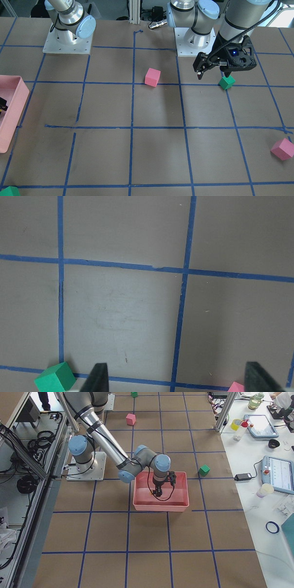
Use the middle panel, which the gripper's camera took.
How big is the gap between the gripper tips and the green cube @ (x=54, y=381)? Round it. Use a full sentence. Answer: The green cube @ (x=54, y=381) is located 35 cm from the end effector's fingertips.
